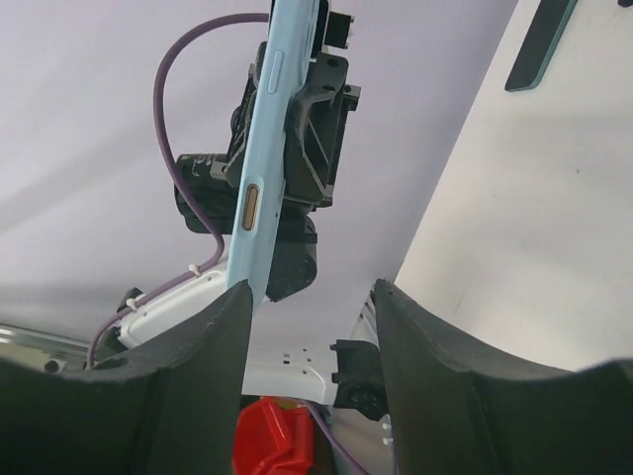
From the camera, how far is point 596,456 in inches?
1.45

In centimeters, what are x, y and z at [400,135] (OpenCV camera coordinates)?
(16.1, -20.9, 75.0)

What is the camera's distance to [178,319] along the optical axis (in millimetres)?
398

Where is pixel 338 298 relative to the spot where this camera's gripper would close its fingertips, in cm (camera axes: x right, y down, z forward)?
(4.7, 10.4, 69.3)

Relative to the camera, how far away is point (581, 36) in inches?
18.76

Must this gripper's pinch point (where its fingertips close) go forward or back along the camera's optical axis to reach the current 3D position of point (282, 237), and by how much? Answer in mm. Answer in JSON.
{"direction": "forward", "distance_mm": 191}

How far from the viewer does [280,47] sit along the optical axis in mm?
150

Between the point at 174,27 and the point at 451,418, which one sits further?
the point at 174,27

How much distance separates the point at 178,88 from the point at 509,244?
57.3 cm

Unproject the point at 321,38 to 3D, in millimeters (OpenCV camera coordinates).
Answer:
(3, -145, 273)

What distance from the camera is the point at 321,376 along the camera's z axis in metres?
0.478

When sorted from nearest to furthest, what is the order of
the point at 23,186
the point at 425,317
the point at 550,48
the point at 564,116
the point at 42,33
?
the point at 425,317, the point at 564,116, the point at 550,48, the point at 42,33, the point at 23,186

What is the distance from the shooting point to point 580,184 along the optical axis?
412 mm

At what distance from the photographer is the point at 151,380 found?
6.0 cm

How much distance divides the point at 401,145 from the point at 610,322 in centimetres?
50.2

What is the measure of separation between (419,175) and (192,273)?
0.540m

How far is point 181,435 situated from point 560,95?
22.42 inches

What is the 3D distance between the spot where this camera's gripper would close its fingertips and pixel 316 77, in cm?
15.0

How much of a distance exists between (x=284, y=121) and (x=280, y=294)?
0.237 m

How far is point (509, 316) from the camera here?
0.451 meters

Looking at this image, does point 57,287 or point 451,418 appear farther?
point 57,287

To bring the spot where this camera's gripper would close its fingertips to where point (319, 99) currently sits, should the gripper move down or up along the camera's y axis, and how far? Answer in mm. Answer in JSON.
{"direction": "up", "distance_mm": 94}

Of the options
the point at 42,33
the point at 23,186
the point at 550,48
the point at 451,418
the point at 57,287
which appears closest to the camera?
the point at 451,418

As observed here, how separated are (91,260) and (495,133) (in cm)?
74.5

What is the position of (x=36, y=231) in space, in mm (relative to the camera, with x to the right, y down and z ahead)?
(-514, -21, 698)

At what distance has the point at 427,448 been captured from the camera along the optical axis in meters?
0.079

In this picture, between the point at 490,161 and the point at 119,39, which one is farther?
the point at 119,39
